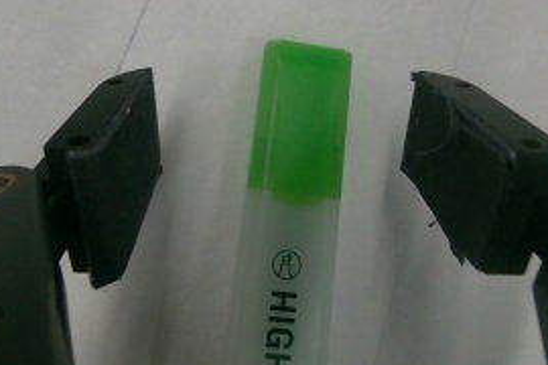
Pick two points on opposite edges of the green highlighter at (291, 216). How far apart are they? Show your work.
Real size ~ 2.3 cm
Endpoints: (245, 212), (338, 222)
Size in pixels = sqrt((338 - 245)**2 + (222 - 212)**2) = 94 px
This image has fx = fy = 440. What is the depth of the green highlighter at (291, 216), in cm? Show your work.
Distance from the camera = focal length * real size / size in pixels = 440 * 2.3 / 94 = 10.8 cm
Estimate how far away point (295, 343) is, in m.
0.103
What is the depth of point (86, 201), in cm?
7.6
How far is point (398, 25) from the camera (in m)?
0.129
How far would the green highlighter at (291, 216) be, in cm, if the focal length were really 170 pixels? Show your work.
Distance from the camera = focal length * real size / size in pixels = 170 * 2.3 / 94 = 4.2 cm
